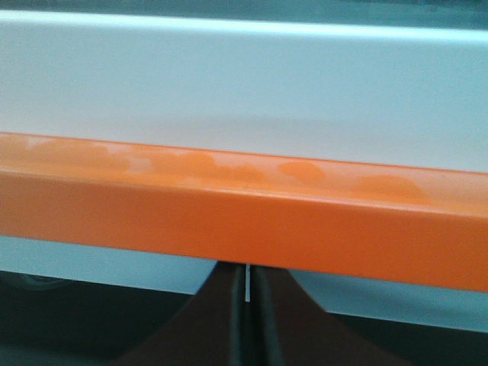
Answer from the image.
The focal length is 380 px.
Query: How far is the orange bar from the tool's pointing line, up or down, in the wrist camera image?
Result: Up: 2.9cm
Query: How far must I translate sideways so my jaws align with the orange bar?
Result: Right: 3.5cm
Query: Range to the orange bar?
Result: 8.6cm
